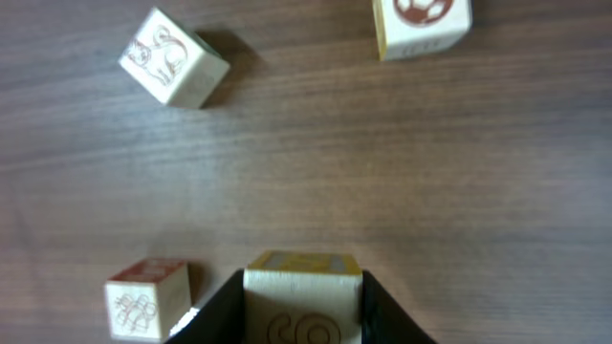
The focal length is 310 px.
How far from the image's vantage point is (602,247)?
14.3 centimetres

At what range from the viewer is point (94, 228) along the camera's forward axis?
0.19 meters

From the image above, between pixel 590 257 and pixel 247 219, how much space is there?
168 mm

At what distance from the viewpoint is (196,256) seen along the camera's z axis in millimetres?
179

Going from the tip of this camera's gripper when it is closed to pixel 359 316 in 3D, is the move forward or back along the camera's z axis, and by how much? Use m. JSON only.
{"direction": "back", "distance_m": 0.017}

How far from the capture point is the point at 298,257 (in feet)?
0.31

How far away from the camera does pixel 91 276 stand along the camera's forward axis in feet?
0.64

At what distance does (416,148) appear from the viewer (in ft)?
0.50

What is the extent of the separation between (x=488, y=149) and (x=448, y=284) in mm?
70

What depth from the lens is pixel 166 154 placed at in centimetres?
17.4

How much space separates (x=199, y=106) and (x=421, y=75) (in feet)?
0.37

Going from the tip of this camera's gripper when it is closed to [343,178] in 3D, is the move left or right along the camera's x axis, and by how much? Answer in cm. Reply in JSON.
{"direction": "right", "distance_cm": 2.1}

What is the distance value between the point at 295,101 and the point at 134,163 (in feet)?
0.33

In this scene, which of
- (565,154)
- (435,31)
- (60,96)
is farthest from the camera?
(60,96)

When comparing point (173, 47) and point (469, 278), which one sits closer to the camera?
point (173, 47)

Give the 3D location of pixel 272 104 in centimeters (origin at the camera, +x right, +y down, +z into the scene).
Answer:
(-1.6, -3.4, 16.1)

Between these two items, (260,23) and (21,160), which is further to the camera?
(21,160)

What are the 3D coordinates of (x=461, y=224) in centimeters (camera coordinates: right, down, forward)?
(7.8, 2.6, 15.2)

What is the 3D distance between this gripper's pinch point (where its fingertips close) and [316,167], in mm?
76

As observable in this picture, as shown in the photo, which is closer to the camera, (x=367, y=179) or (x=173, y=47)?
(x=173, y=47)

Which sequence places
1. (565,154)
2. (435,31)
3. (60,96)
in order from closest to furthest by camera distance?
(435,31), (565,154), (60,96)

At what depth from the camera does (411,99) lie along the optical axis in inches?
5.86

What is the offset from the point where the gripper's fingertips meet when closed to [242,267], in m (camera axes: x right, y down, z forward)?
(-0.034, 0.019, 0.080)

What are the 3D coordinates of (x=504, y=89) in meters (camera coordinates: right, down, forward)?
(0.093, -0.038, 0.142)

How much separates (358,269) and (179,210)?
0.13 metres

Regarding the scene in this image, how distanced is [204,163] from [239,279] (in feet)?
0.33

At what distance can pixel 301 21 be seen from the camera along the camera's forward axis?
0.15 metres
